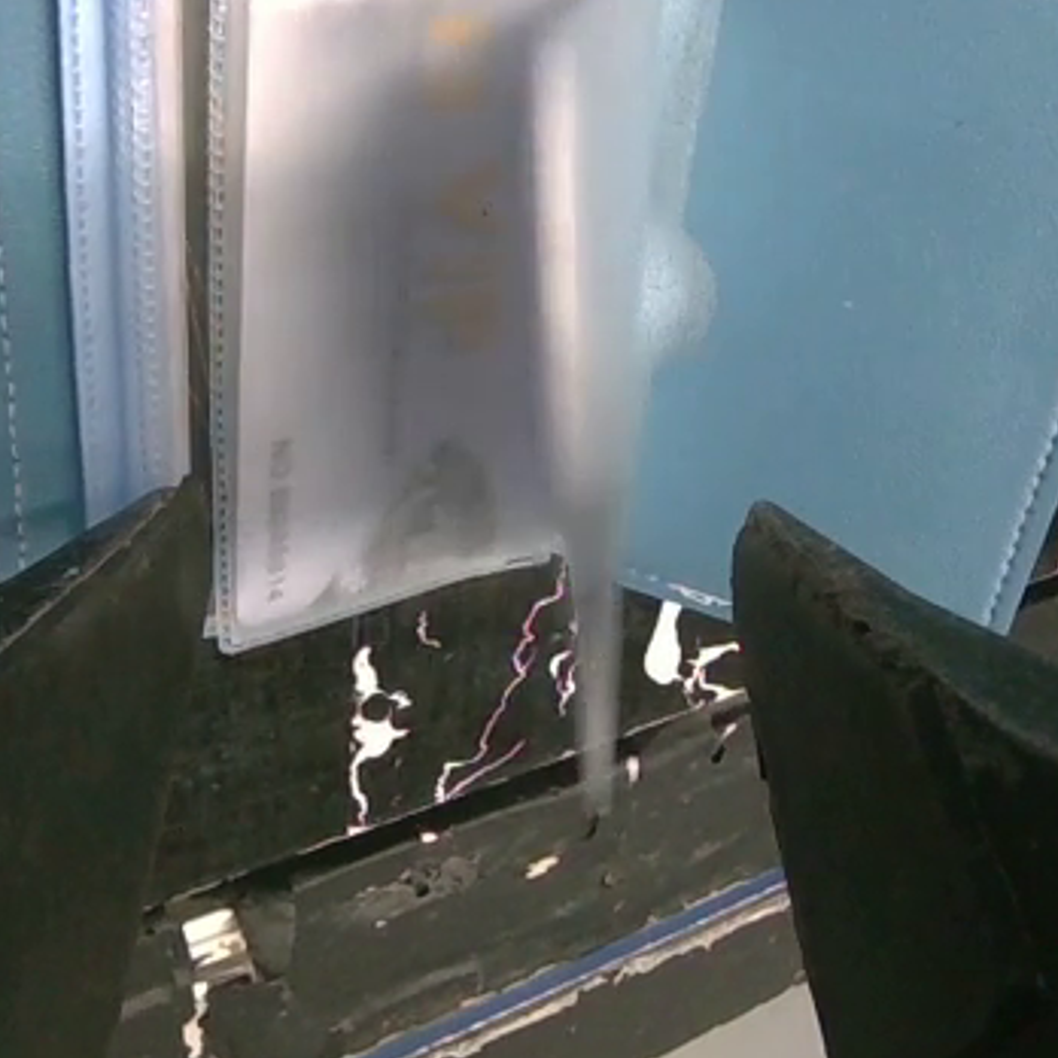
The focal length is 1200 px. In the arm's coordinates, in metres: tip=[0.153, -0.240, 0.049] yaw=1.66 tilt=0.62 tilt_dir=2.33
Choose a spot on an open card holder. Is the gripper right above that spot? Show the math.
Open card holder: pixel (931, 238)
Spot straight below the gripper: (394, 444)
Error right in the image ≈ 0.062 m
Error up in the image ≈ 0.030 m
Image right, in the arm's axes = (cos(yaw), sin(yaw)) = (cos(1.66), sin(1.66)) = (-0.089, 0.996)
Image up, in the arm's axes = (-sin(yaw), cos(yaw)) = (-0.996, -0.089)
Move = error right × image right + error up × image up = 0.062 × (-0.089, 0.996) + 0.030 × (-0.996, -0.089) = (-0.035, 0.059) m
Goal = tip + move = (0.153, -0.240) + (-0.035, 0.059) = (0.118, -0.181) m
Length of the move = √((-0.035)² + 0.059²) = 0.069 m
Lined up (within 0.02 m)? 0.069 ≥ 0.02, so no
